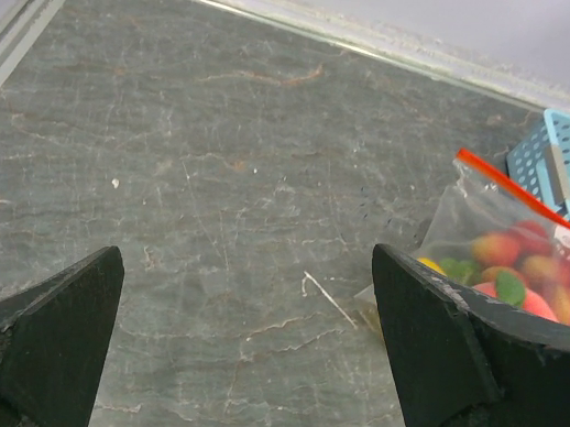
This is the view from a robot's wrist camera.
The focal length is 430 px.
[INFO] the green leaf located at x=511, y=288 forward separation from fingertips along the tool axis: 7.6 centimetres
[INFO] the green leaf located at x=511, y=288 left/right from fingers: 20.5 centimetres right
